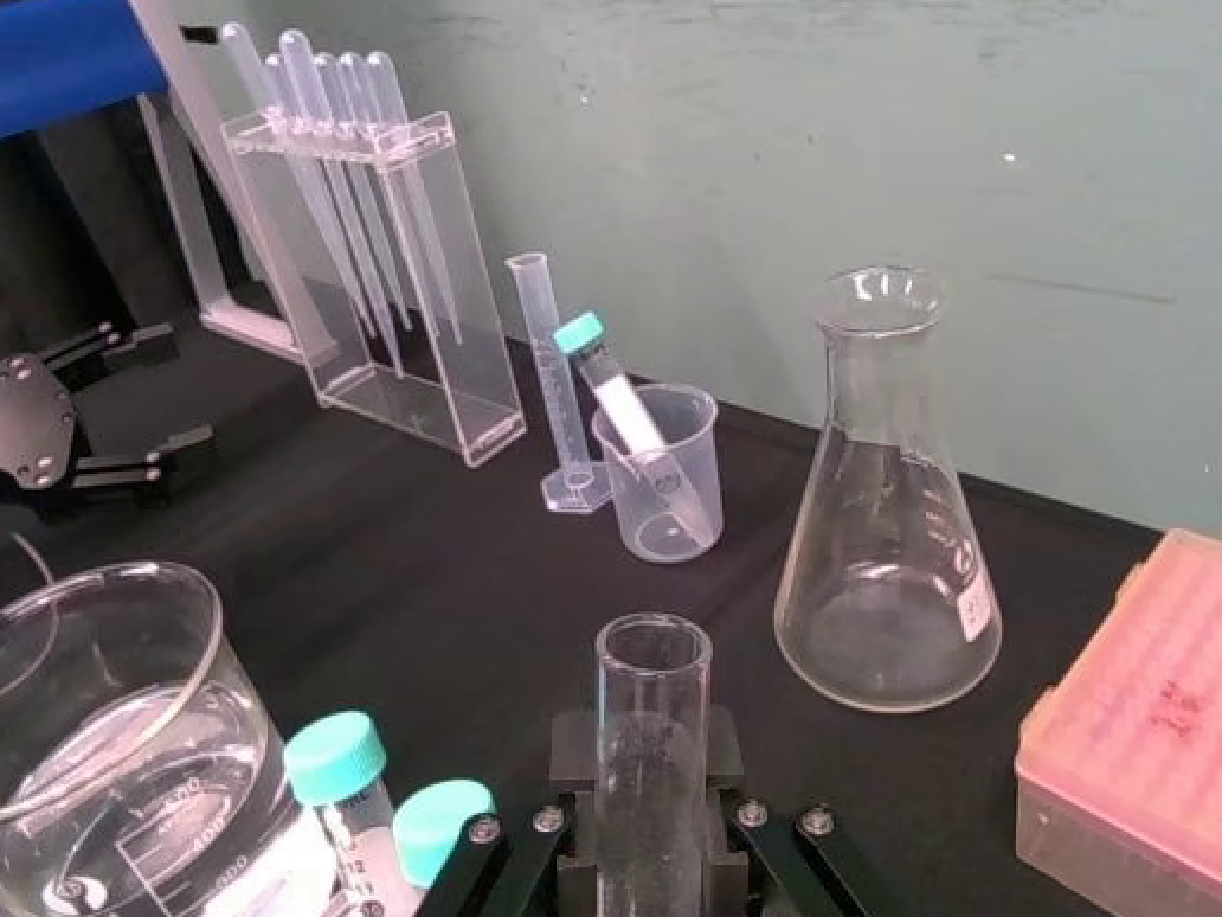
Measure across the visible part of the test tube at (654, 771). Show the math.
Actual span ≈ 1.7 cm
Edges: (598, 770), (704, 772)
Span in pixels = √((704 − 598)² + (772 − 770)²) = 106 px
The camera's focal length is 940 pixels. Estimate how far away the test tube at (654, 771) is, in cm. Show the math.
Depth = focal length × actual span / span in pixels = 940 × 1.7 / 106 = 15.1 cm
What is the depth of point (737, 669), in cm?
38.0
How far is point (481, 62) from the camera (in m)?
0.984
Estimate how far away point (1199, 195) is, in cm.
56.2
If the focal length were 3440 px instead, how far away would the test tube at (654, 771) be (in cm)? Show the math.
Depth = focal length × actual span / span in pixels = 3440 × 1.7 / 106 = 55.2 cm
